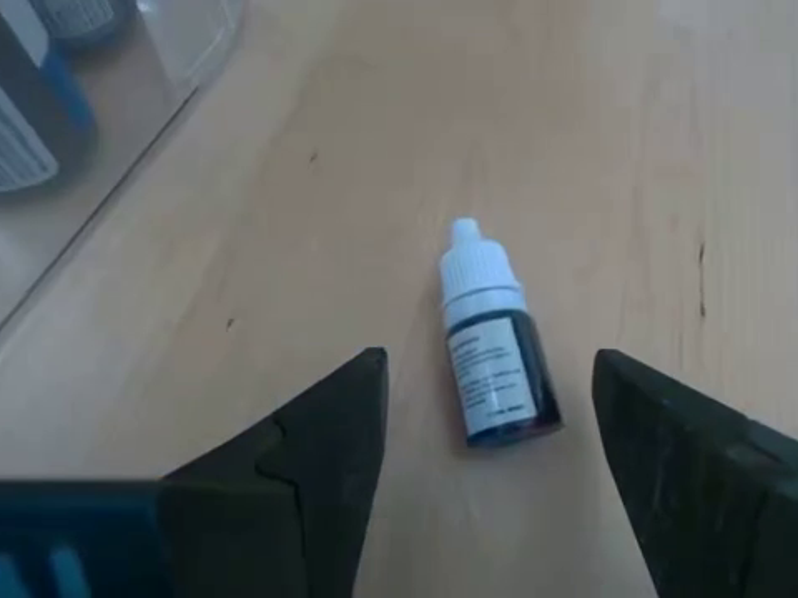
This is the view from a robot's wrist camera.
by how far is the small dark bottle located at <496, 361> above or below the gripper axis in the wrist cam image
Jog 1.0 cm up.

Give me the range from the camera to the small dark bottle located at <496, 361>.
Estimated at 10.0 cm.

